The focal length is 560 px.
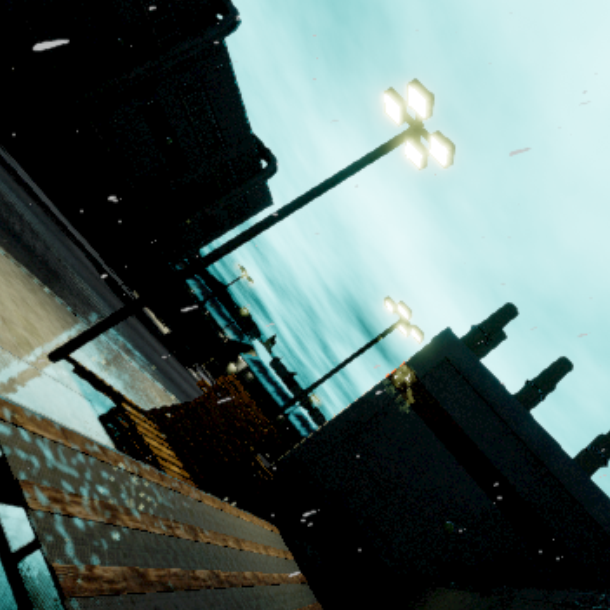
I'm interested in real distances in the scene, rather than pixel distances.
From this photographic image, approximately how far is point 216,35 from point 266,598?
117 feet

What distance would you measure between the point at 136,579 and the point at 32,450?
3.81 ft

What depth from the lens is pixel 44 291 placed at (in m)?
16.7

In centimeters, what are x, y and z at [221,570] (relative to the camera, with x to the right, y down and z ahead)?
(-90, 300, 634)

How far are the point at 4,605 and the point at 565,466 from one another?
19483 mm

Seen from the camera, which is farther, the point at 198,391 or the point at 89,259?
the point at 198,391

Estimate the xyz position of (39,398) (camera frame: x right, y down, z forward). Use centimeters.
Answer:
(-428, 159, 996)

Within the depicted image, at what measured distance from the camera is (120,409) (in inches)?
485

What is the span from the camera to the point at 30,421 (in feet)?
13.6

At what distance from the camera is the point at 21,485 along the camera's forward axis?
348cm

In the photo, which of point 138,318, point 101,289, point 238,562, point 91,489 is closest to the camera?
point 91,489

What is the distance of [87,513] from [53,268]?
20.6 metres

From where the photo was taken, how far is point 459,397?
21777mm

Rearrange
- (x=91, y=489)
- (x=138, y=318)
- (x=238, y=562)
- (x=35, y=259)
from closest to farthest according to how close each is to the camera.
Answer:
(x=91, y=489), (x=238, y=562), (x=35, y=259), (x=138, y=318)

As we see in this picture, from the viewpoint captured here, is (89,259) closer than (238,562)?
No

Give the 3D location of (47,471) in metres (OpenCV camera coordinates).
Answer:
(-1.65, 1.11, 3.94)

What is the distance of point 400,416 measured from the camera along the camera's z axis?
21800 millimetres

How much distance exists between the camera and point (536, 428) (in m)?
20.5

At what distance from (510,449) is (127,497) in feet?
61.2

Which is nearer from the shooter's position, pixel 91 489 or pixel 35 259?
pixel 91 489

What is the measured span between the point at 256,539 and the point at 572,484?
49.1 feet

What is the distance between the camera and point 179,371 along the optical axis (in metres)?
43.5

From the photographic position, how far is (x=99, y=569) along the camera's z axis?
371 centimetres
